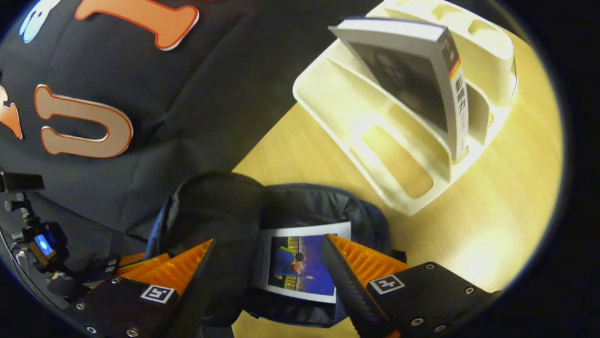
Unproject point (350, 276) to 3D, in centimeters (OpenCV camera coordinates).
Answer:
(3.1, 6.7, 9.4)

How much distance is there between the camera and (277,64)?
41.3 centimetres

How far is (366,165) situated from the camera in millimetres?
372

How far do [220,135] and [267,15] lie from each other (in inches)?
14.07

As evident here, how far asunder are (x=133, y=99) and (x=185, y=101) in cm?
12.6

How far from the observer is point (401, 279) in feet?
0.257

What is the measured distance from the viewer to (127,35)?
7.26 inches

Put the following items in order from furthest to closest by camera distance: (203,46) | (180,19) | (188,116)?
(188,116)
(203,46)
(180,19)

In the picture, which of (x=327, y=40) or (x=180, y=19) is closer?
(x=180, y=19)

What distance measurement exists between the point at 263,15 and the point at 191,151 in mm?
416

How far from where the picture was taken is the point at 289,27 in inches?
12.97

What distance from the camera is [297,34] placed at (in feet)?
1.162

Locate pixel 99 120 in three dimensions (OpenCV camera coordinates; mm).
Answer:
(-451, -119, 273)

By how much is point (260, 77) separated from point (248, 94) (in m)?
0.057

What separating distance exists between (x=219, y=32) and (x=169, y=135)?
29.5 cm

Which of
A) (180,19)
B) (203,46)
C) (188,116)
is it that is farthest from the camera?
(188,116)

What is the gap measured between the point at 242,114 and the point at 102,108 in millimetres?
356

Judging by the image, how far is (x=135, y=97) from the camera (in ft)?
0.991

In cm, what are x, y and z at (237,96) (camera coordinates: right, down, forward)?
(-14.5, -19.9, 43.8)

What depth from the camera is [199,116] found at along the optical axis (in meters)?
0.414

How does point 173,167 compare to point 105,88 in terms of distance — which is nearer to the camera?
point 105,88

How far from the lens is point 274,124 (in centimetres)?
57.7
